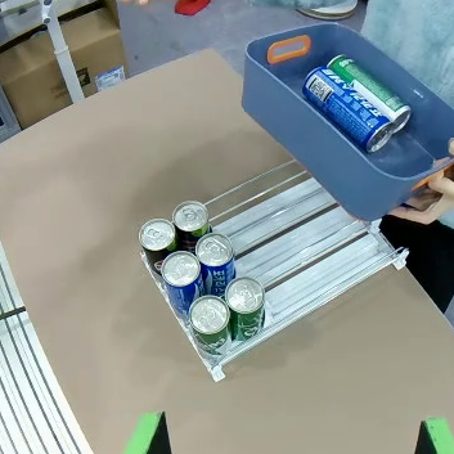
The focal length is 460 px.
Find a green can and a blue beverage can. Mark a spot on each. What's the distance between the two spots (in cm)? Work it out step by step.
Green can: pixel (381, 97), depth ~ 56.8 cm
Blue beverage can: pixel (215, 251), depth ~ 61.1 cm
Offset across the image ~ 30.1 cm
Depth offset = 61.1 - 56.8 = 4.3 cm
Distance = sqrt(offset across the image**2 + depth offset**2) = sqrt(30.1**2 + 4.3**2) = 30.4 cm
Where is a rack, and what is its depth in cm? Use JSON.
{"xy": [299, 242], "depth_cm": 78.2}
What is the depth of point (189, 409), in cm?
66.6
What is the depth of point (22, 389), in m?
0.777
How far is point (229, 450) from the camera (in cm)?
64.7
